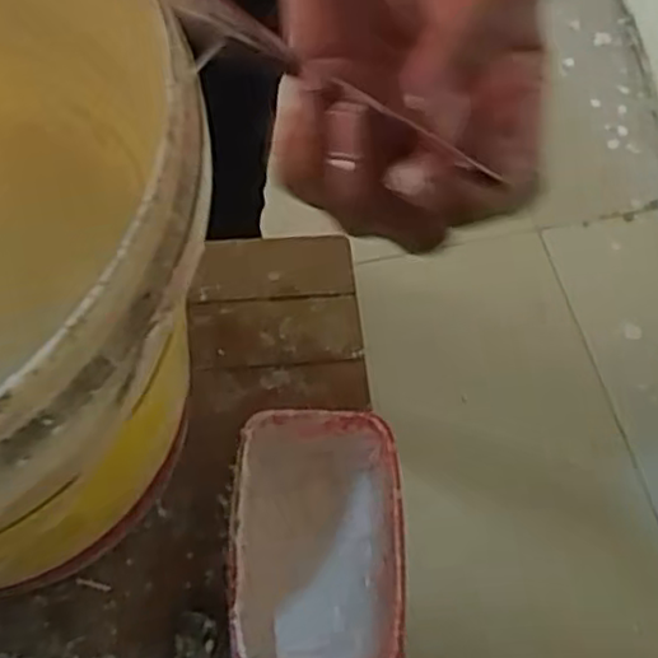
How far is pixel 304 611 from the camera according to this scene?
1.837 feet

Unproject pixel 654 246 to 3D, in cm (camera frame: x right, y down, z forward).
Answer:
(49.4, -13.0, 127.3)

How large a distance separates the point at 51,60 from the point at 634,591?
0.932 metres

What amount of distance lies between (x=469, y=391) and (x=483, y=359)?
5.2cm

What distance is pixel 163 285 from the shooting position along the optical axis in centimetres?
28.6

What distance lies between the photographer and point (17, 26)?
1.411 ft

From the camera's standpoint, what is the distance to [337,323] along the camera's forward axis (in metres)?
0.659

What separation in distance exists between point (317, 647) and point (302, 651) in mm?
10

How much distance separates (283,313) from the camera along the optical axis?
65.6 centimetres

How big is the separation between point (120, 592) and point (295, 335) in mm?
226

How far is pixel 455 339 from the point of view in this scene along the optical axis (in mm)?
1164

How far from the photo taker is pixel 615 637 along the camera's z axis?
1009 mm

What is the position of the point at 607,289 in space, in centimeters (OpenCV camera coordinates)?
(41.1, -6.2, 123.9)

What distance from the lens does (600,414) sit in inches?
45.55

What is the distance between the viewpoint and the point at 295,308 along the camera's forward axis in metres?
0.658

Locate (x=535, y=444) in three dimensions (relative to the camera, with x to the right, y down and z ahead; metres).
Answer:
(0.273, 0.151, 1.124)
